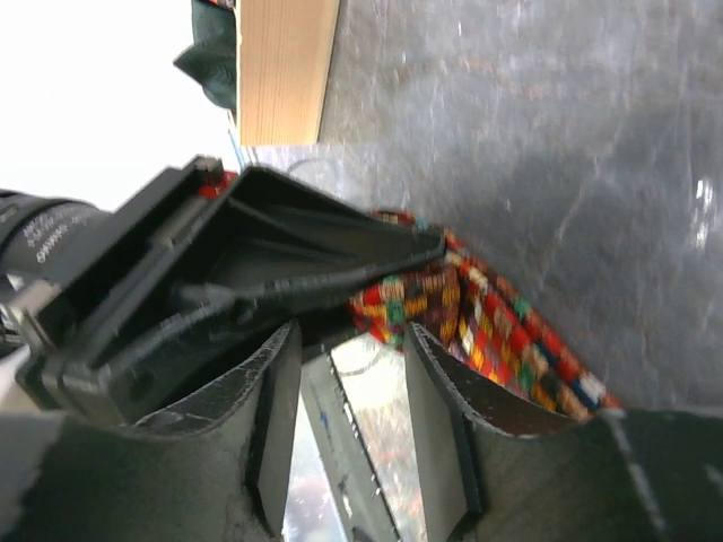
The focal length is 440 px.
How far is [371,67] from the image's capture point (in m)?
0.214

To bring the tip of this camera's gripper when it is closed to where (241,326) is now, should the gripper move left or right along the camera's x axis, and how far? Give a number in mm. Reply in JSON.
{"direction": "left", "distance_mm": 34}

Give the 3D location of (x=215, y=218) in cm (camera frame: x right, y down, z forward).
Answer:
(-4.8, -1.8, 14.7)

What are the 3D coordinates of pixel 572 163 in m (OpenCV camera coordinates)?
(0.056, -0.028, 0.115)

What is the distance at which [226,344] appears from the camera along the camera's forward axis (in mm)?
133

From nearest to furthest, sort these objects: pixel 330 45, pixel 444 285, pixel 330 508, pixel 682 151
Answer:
pixel 682 151
pixel 444 285
pixel 330 45
pixel 330 508

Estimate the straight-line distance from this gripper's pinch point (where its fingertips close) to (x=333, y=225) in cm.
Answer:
4.5

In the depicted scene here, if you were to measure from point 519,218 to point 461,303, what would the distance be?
0.035 metres

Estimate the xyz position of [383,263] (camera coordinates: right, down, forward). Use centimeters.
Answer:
(0.8, -0.3, 15.5)

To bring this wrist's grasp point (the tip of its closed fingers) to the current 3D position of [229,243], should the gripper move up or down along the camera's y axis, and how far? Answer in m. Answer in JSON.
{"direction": "up", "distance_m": 0.031}

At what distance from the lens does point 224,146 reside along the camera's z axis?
0.739 meters

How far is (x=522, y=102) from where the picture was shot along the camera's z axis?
0.419 ft

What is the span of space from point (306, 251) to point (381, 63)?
10.5 centimetres

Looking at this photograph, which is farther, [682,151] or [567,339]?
[567,339]

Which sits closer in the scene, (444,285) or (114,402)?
(114,402)

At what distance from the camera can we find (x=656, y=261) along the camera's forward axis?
98mm

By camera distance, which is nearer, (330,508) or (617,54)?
(617,54)

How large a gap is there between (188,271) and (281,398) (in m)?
0.058

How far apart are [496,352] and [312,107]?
0.210 m

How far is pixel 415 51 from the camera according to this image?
177 mm

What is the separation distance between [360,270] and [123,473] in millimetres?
115

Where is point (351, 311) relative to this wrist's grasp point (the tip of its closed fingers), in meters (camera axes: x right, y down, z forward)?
(-0.001, -0.007, 0.009)

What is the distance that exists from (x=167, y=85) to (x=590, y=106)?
0.671 m

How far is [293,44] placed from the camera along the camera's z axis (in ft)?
0.808

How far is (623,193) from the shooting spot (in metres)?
0.103

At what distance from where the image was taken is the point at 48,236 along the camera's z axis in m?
0.140

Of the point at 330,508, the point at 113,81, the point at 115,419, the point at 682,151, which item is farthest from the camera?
the point at 113,81
